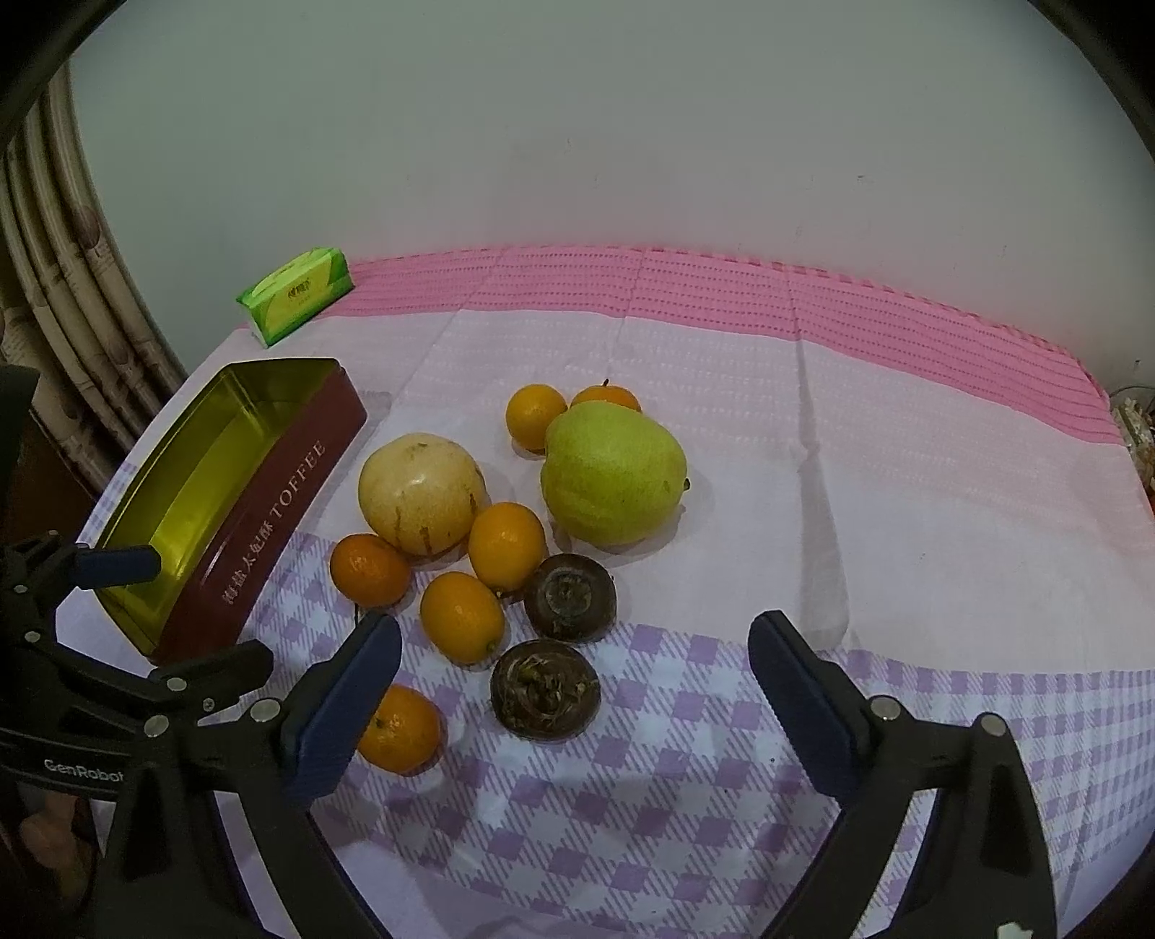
<question>If my eyes are on the green pear-like fruit at x=614, y=474 and I'm where the camera is, should I glance left or right to spot the pale yellow round fruit at x=423, y=492?</question>
<answer>Left.</answer>
<question>Of the two ends of the x-interval covering the green pear-like fruit at x=614, y=474 and the pale yellow round fruit at x=423, y=492, which, left or right, is set by the green pear-like fruit at x=614, y=474?</question>
<answer>Right.</answer>
